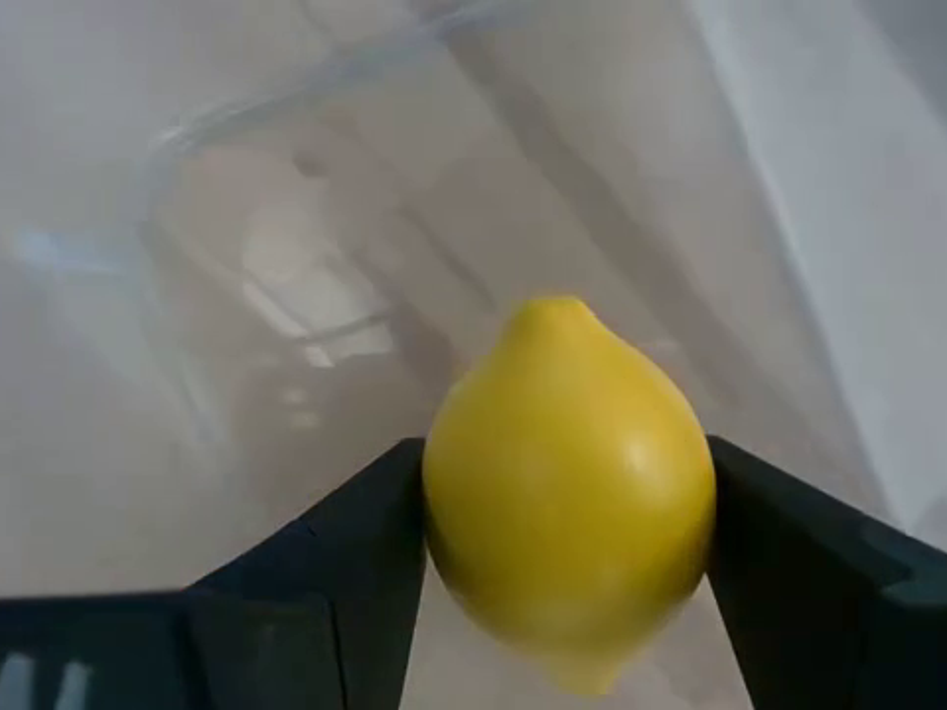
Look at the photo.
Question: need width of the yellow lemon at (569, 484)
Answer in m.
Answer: About 0.043 meters, judging by the image.

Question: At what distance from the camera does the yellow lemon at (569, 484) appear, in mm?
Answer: Somewhere near 79 millimeters.

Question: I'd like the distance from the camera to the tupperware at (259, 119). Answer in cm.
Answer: Roughly 12.1 centimeters from the viewpoint.

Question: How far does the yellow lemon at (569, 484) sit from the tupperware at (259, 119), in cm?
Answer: approx 9.2 centimeters

